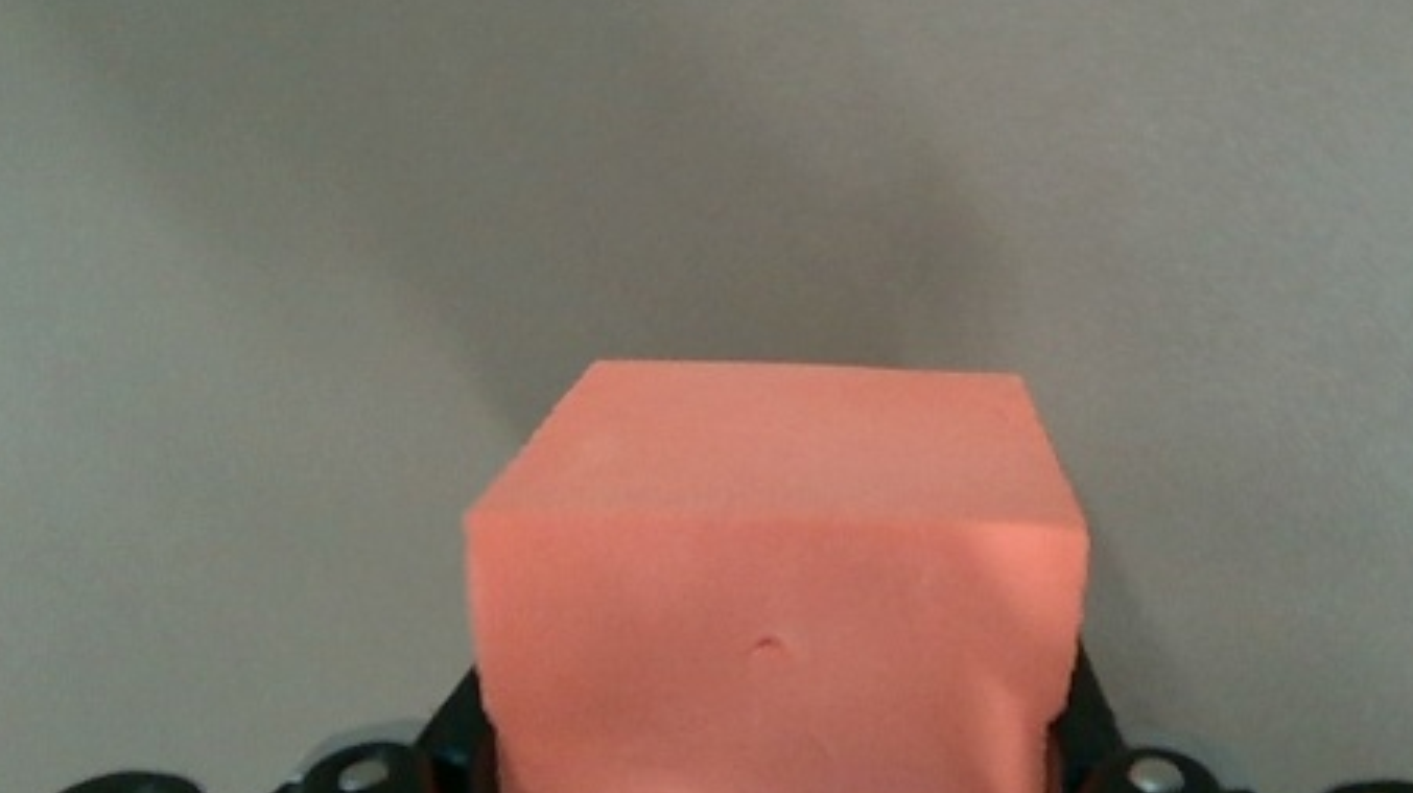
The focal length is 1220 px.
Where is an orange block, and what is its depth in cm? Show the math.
Location: (778, 593)
Endpoints: (484, 673), (1066, 673)
Apparent span = 1066 − 484 = 582 px
Actual span ≈ 5.9 cm
Distance from the camera = focal length × actual span ÷ apparent span = 1220 × 5.9 ÷ 582 = 12.4 cm
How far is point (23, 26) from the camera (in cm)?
24.3
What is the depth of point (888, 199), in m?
0.222
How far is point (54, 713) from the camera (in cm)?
26.7
